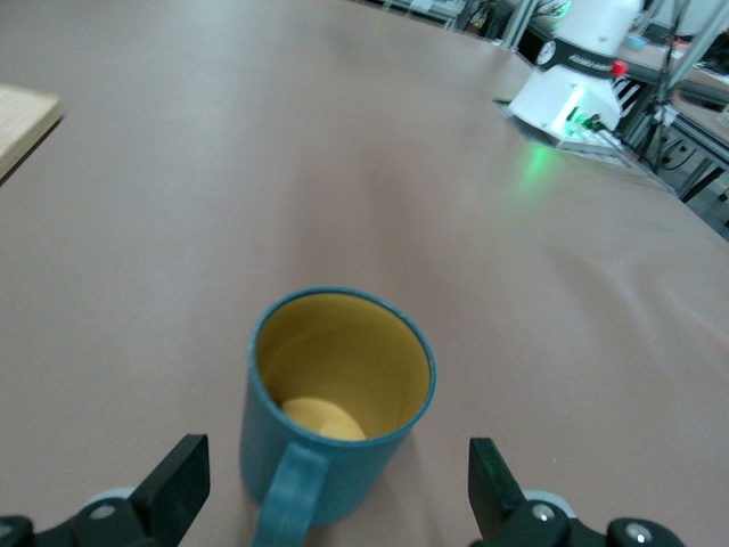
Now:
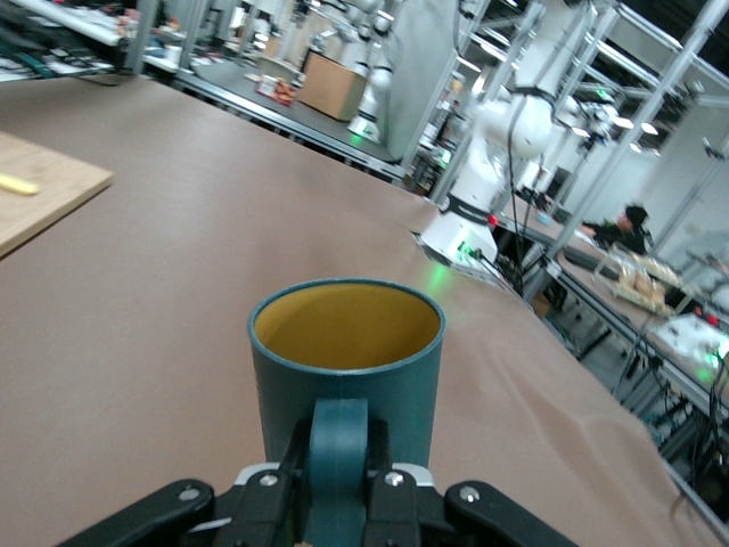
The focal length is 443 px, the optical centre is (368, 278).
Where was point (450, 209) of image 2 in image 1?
[555, 61]
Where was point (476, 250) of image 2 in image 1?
[592, 116]
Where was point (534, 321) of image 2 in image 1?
[683, 213]
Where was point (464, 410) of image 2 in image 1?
[665, 434]
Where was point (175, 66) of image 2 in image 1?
out of view
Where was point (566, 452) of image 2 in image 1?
out of view
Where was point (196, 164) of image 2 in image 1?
[191, 52]
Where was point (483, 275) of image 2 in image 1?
[601, 150]
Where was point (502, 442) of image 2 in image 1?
out of view
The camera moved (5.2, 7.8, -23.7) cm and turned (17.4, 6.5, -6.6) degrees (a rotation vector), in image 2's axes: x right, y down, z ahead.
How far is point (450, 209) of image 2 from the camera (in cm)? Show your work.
In image 1: (555, 61)
Lens distortion: small
With the camera's turn undone = (555, 61) rotated by (-17.4, -6.5, 6.6) degrees = (499, 232)
Parallax in x = 499 − 450 = 49 px
Pixels from centre = 499 − 368 = 131 px
Depth = (focal length × move right − pixels from centre × move ahead) / parallax = (443 × 5.2 − 131 × (-23.7)) / 49 = (2303.6 − (-3104.7)) / 49 = 5408.3 / 49 = 110.4 cm
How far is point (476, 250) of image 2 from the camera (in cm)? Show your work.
In image 1: (592, 116)
Lens distortion: small
With the camera's turn undone = (592, 116) rotated by (-17.4, -6.5, 6.6) degrees = (530, 282)
Parallax in x = 530 − 476 = 54 px
Pixels from centre = 530 − 368 = 162 px
Depth = (focal length × move right − pixels from centre × move ahead) / parallax = (443 × 5.2 − 162 × (-23.7)) / 54 = (2303.6 − (-3839.4)) / 54 = 6143 / 54 = 113.8 cm
